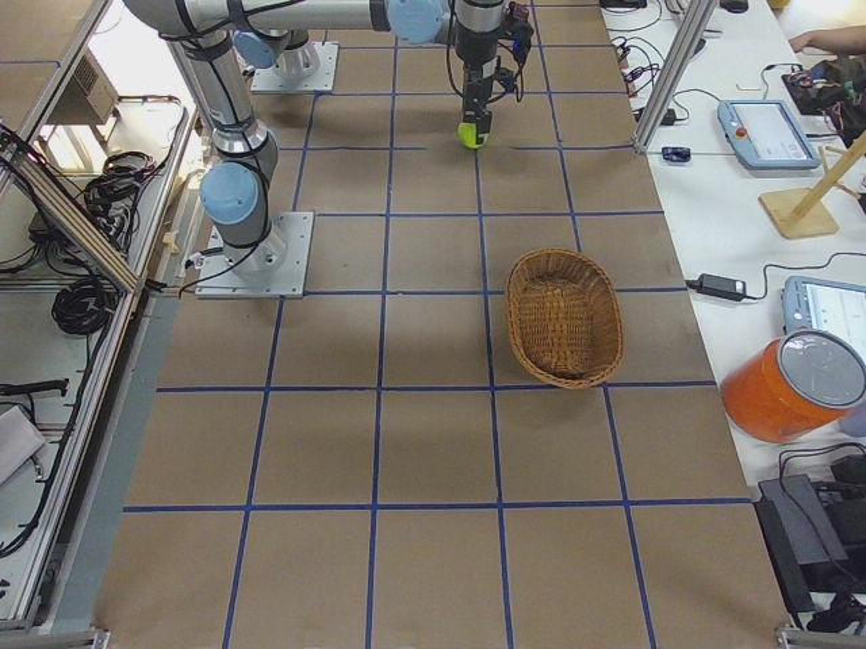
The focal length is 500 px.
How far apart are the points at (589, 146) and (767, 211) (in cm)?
52.6
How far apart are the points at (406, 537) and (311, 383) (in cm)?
37.1
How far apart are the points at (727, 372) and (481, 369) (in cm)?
57.0
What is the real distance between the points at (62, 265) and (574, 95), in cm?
204.6
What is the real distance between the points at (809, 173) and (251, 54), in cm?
162.5
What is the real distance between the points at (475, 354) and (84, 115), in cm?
222.5
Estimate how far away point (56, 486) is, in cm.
161.2
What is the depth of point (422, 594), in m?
0.87
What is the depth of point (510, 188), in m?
1.35
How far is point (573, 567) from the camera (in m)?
0.89
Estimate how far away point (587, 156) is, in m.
1.40
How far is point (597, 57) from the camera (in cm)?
163.3
